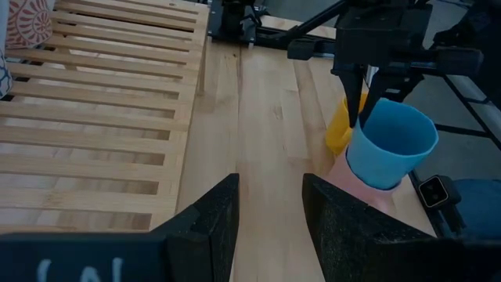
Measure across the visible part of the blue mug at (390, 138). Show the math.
Actual span ≈ 10.5 cm
Opposite edges: (354, 174), (418, 111)
Apparent span = sqrt((418 - 354)^2 + (174 - 111)^2) = 90 px
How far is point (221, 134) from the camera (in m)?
0.469
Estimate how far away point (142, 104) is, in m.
0.249
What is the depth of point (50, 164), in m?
0.195
